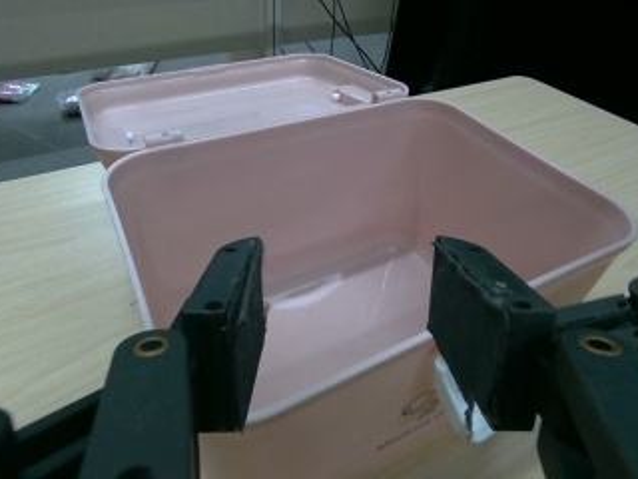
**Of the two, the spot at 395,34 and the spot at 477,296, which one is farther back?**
I think the spot at 395,34.

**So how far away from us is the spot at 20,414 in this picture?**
Estimated at 0.242 m.

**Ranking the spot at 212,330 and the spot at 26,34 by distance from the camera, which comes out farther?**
It's the spot at 26,34.

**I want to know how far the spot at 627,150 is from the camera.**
I'd say 0.522 m.

